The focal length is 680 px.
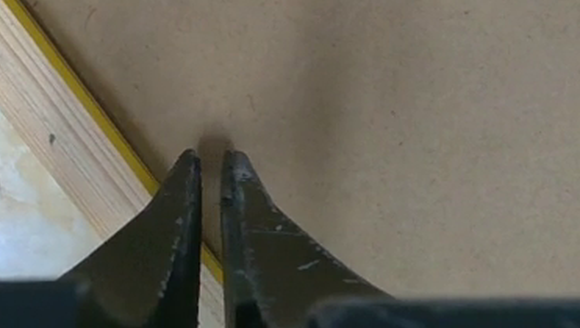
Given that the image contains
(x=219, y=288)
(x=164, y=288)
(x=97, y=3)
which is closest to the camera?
(x=164, y=288)

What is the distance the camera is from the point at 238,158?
14.3cm

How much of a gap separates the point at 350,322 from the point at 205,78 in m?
0.123

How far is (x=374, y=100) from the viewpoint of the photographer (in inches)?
6.19

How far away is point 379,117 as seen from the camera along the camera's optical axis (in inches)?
6.25

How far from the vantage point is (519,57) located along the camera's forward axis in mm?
157

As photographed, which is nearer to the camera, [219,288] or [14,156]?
[219,288]

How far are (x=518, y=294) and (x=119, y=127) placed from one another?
0.340 ft

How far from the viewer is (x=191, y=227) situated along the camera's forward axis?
10.1 cm

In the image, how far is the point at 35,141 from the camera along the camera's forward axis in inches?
5.84

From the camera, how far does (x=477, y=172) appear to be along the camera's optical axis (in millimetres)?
164

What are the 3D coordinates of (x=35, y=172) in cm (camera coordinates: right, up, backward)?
(-6.2, -0.2, -16.0)

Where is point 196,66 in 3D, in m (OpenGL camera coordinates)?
(-0.022, 0.022, -0.151)

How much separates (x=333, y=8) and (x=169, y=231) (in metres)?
0.074

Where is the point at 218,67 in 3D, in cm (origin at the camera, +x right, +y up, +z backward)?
(-1.7, 2.2, -15.2)

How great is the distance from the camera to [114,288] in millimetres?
78

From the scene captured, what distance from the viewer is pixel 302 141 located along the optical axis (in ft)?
0.521

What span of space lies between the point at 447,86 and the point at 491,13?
19 millimetres

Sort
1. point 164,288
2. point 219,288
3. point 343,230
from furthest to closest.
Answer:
point 343,230 > point 219,288 > point 164,288

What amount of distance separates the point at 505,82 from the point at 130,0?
8.7 cm

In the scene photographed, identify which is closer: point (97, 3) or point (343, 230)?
point (97, 3)
